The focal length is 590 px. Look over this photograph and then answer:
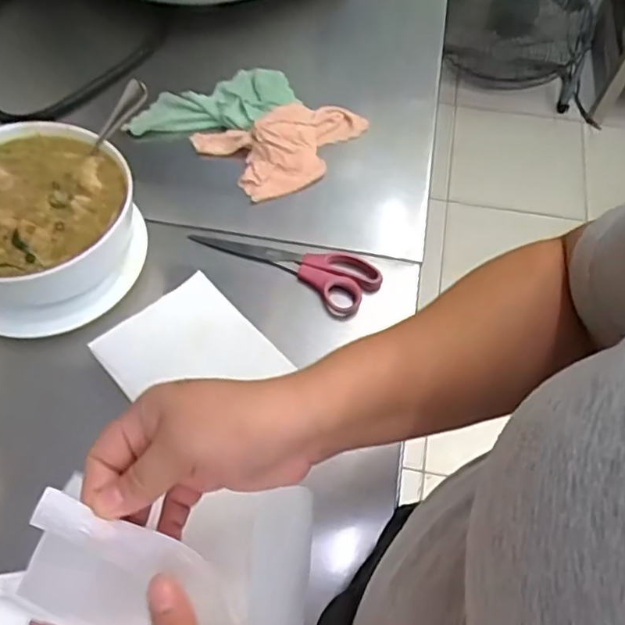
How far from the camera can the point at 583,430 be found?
189 millimetres

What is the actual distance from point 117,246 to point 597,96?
1.751m

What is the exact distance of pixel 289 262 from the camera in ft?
1.975

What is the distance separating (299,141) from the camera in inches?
25.80

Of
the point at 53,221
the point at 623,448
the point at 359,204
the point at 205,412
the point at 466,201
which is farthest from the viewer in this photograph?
the point at 466,201

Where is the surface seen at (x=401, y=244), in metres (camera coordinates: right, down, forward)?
(0.093, -0.071, 0.618)

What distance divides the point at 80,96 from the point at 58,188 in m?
0.205

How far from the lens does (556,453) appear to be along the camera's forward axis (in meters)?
0.190

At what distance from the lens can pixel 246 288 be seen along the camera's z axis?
582 millimetres

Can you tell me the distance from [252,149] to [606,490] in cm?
55.3

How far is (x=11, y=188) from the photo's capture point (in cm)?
54.3

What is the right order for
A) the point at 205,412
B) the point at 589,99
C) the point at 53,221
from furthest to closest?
the point at 589,99 → the point at 53,221 → the point at 205,412

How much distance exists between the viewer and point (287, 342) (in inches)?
22.05

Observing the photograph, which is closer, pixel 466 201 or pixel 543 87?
pixel 466 201

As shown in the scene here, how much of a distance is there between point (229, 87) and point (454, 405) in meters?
0.511

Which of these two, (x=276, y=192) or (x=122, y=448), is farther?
(x=276, y=192)

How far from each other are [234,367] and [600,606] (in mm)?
413

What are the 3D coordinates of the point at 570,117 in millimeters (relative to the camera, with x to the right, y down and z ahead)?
(819, -618, 1890)

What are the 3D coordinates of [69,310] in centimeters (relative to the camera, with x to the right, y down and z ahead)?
(-23.1, -0.2, 55.8)

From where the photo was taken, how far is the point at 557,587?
0.171 meters

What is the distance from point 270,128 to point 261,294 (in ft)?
0.636

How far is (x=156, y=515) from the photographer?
1.073 feet

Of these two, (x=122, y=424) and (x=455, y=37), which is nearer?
(x=122, y=424)
